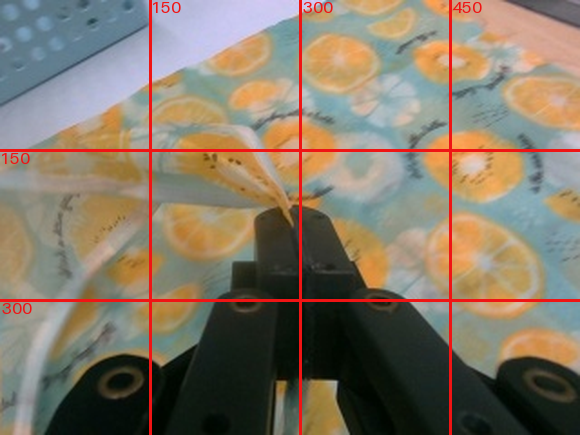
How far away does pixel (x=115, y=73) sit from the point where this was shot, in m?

0.271 m

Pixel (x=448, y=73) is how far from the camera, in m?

0.249 m

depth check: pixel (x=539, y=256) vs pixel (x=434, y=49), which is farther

pixel (x=434, y=49)

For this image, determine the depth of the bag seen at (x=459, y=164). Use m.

0.217 m

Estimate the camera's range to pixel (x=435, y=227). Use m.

0.199 m

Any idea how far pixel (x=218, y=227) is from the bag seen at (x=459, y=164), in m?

0.131 m

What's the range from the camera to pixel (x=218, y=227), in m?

0.197 m

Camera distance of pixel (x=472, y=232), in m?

0.197 m

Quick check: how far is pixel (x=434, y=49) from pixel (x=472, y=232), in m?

0.130 m

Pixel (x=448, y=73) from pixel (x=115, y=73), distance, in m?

0.223 m

